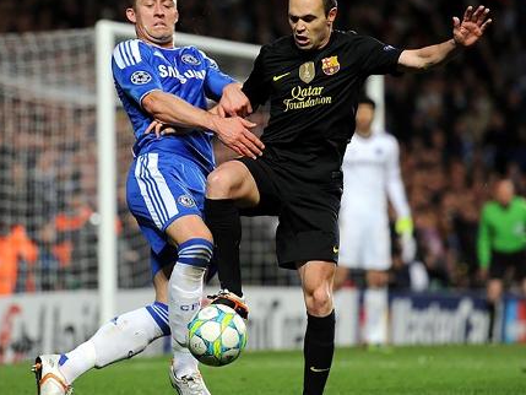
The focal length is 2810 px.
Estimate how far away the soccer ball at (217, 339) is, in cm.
1265.6
